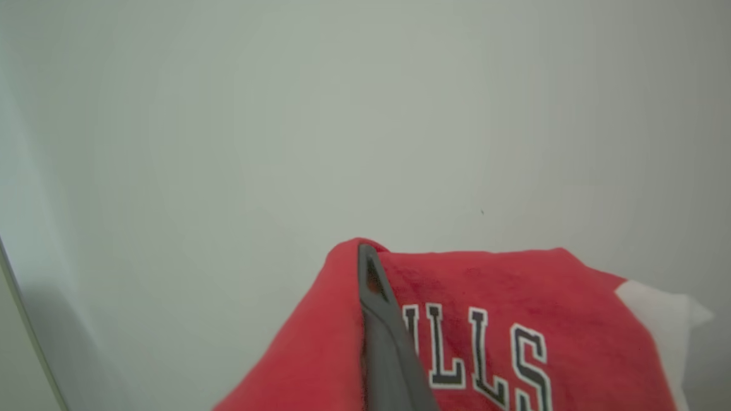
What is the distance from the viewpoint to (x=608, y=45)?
430 millimetres

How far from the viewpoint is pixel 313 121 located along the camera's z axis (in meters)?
0.56

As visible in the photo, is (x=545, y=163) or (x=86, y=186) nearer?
(x=545, y=163)

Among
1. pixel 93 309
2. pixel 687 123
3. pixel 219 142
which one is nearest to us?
pixel 687 123

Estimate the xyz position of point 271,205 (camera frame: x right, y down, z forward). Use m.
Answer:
(-0.191, 0.000, 0.612)

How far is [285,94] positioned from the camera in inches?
22.56

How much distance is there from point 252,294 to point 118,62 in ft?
1.91

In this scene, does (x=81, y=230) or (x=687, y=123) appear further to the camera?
(x=81, y=230)

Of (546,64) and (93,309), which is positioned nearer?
(546,64)

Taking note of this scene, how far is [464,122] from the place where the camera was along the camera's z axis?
49.6 cm

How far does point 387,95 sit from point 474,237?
10.85 inches

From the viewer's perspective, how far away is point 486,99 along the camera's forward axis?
484 millimetres

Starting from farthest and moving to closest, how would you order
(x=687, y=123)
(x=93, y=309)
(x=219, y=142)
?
(x=93, y=309) → (x=219, y=142) → (x=687, y=123)

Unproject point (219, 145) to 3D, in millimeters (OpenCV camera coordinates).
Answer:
(-297, -120, 626)

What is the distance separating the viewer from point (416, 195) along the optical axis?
531mm

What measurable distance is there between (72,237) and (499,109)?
1.02 meters

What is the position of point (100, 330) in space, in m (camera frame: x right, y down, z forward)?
(-0.731, 0.342, 0.773)

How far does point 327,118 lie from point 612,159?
17.48 inches

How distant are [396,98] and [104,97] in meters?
0.67

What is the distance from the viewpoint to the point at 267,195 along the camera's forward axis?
0.61 meters

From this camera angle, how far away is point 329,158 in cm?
56.7

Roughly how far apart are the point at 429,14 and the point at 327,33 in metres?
0.17

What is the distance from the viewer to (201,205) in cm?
65.9
